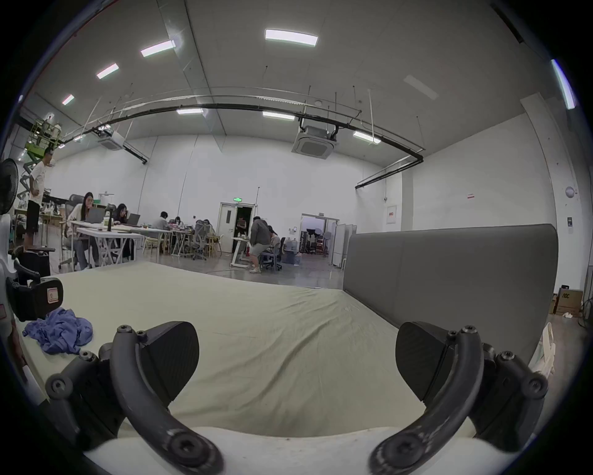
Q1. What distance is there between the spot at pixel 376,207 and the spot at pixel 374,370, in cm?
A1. 867.9 centimetres

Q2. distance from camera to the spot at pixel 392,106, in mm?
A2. 3904 millimetres

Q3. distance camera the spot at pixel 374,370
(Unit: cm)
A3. 42.4 centimetres

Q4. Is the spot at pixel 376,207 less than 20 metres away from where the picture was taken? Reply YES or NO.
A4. YES

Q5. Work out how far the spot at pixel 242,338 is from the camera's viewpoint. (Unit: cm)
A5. 56.8 centimetres

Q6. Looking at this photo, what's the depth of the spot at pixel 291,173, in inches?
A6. 289.4 inches

